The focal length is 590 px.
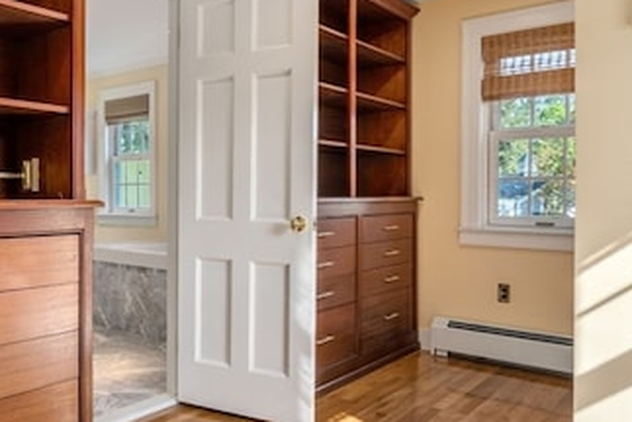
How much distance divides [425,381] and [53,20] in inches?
105

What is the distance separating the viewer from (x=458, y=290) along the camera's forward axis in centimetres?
401

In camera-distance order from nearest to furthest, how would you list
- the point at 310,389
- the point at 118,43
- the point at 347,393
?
the point at 310,389, the point at 347,393, the point at 118,43

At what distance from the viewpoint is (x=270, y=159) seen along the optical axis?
8.78 feet

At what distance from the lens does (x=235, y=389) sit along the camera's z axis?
9.12ft

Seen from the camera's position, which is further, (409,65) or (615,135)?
(409,65)

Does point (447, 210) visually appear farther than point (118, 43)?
No

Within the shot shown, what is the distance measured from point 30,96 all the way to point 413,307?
2865 mm

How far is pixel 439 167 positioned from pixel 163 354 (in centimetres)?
221

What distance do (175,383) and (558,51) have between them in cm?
290

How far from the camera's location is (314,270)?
2.61 meters

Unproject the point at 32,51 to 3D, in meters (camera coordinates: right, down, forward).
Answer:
(-1.03, -0.57, 2.03)

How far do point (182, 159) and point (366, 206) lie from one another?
1.14 m

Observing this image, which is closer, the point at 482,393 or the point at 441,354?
the point at 482,393

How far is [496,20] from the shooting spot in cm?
384

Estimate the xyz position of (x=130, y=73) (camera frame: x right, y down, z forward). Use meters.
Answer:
(-1.83, -1.35, 5.61)

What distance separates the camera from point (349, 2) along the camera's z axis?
11.3ft

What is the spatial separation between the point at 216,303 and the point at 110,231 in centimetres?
331

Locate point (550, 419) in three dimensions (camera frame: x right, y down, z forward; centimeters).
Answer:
(107, 96, 289)

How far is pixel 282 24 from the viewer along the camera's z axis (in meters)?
2.62

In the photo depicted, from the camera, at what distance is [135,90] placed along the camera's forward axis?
18.2ft

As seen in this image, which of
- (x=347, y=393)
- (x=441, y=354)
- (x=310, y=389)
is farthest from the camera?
(x=441, y=354)

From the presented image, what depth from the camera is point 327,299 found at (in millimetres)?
3153
